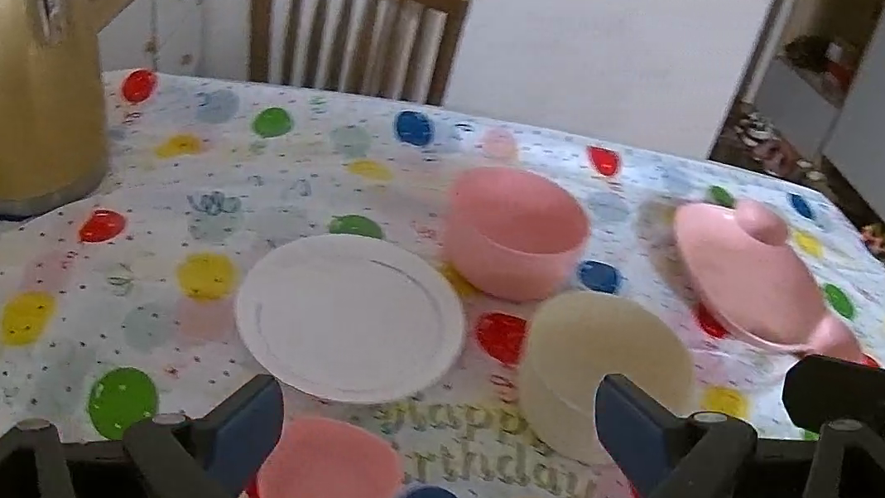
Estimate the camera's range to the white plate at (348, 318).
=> Approximately 16.4 in
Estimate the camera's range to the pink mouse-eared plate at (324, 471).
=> Approximately 12.2 in
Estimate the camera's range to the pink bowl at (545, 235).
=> Approximately 19.9 in
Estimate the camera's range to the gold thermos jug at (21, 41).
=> Approximately 14.0 in
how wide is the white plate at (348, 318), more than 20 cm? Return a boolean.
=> False
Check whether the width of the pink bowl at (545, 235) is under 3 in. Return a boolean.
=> False
